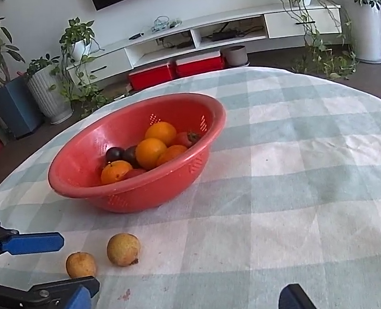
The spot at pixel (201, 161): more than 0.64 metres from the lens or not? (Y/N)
N

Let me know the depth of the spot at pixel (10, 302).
0.14 metres

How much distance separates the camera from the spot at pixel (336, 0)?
1.65 metres

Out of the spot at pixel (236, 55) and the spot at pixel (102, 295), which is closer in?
the spot at pixel (102, 295)

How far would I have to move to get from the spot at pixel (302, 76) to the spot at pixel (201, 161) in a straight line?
0.31 metres

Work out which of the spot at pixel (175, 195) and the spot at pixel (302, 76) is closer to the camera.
the spot at pixel (175, 195)

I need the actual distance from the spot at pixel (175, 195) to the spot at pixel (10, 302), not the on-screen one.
0.17 metres

